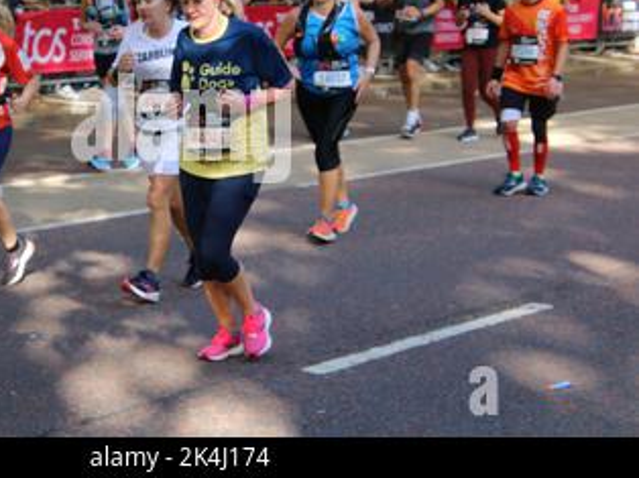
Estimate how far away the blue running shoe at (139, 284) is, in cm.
833.6
